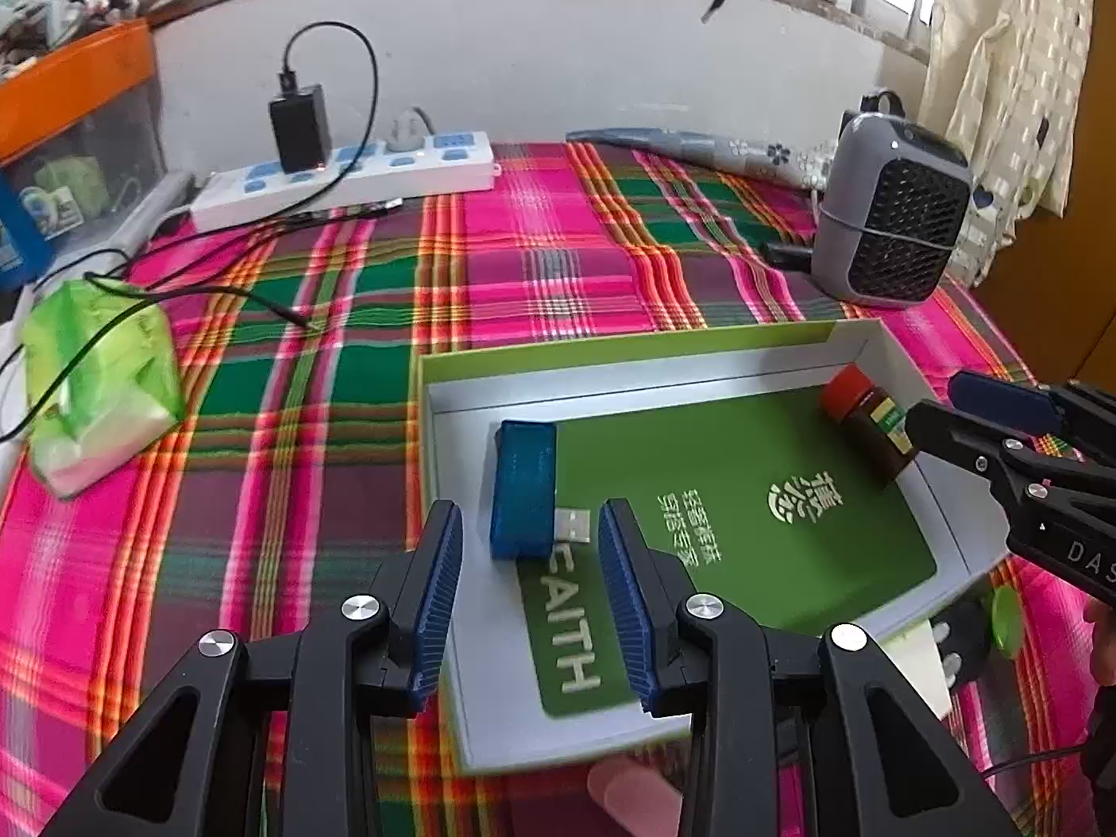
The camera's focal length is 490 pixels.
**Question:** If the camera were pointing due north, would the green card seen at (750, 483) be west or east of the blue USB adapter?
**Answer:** east

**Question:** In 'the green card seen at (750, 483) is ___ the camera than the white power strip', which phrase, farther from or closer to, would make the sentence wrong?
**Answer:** farther from

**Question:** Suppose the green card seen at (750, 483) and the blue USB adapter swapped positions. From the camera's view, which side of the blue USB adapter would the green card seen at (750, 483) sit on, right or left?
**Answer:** left

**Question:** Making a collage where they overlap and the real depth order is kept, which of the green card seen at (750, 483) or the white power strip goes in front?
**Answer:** the green card

